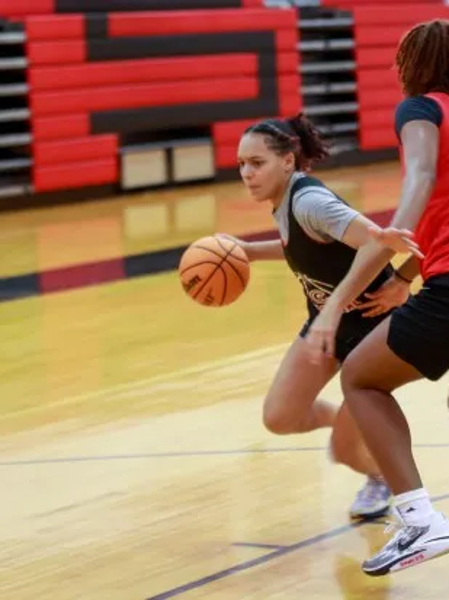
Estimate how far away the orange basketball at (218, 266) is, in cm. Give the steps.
Edges: (214, 234), (214, 307)
Physical size ~ 26.9 cm
Size in pixels = 307 - 234 = 73 px
Focal length ~ 2350 px
Depth = focal length * physical size / size in pixels = 2350 * 26.9 / 73 = 866.0 cm
